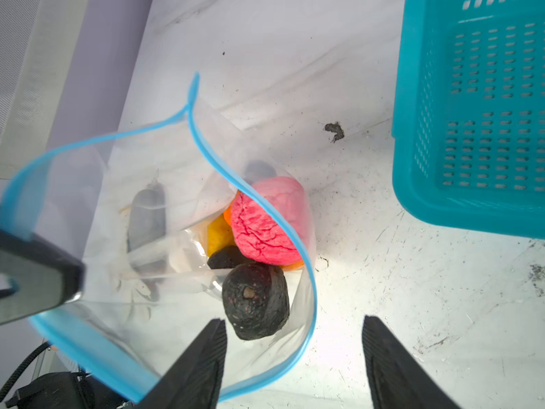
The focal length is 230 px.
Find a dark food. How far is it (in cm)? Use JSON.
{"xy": [255, 296], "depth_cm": 16.2}
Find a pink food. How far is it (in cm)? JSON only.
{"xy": [265, 244], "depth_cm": 16.1}
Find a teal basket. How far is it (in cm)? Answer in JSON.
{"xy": [508, 111], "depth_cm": 24.1}
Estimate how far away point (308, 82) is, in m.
0.345
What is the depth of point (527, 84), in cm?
23.7
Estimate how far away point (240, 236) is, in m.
0.165
